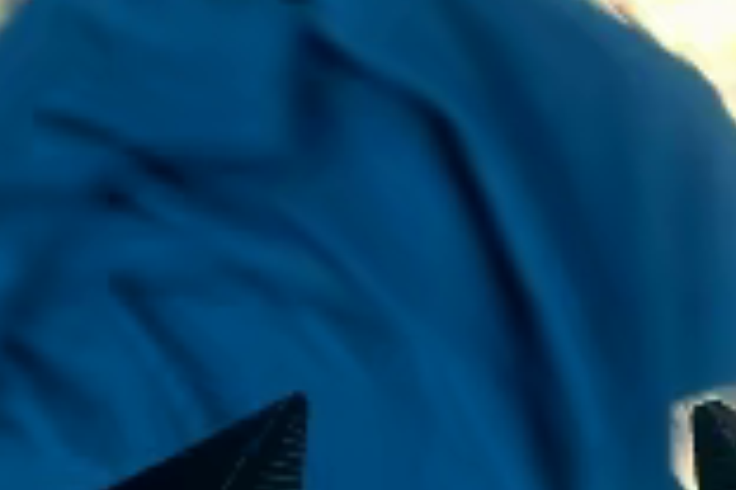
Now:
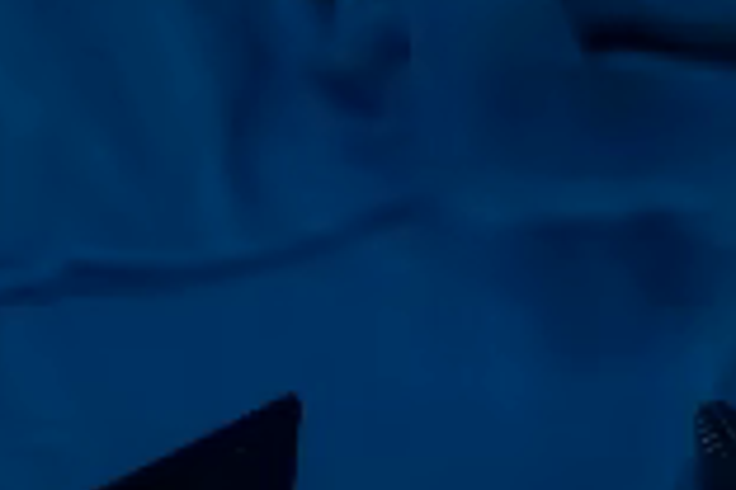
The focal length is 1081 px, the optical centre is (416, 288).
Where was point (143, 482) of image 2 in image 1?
on the gripper
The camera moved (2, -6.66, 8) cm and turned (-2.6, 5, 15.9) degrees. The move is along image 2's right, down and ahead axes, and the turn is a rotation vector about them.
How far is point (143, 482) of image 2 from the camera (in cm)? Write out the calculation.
Match in image 1: it moves with the camera, so can't triangulate
Depth ~ 13.9 cm
